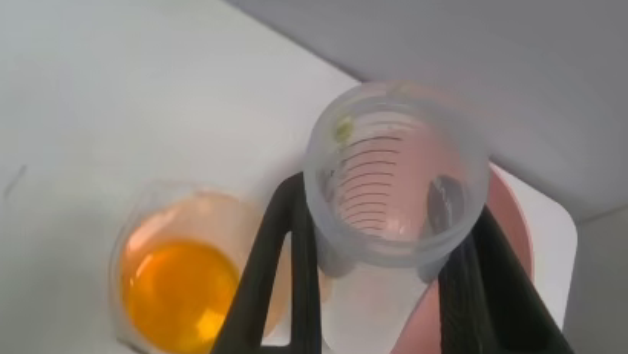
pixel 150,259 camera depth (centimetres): 31
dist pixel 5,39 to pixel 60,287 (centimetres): 16
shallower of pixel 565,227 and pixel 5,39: pixel 5,39
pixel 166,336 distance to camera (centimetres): 29
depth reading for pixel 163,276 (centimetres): 30
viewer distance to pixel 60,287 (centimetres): 29
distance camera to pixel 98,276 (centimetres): 29
